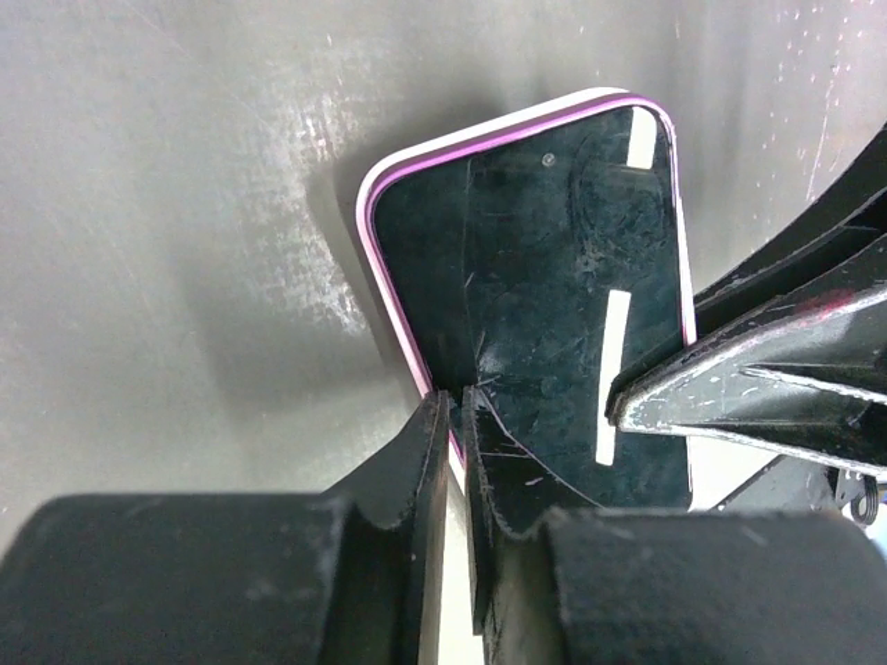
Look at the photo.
**Question:** side-to-side offset of the phone near (524, 238) from fingertips
Measure in millimetres.
**Answer:** 17 mm right

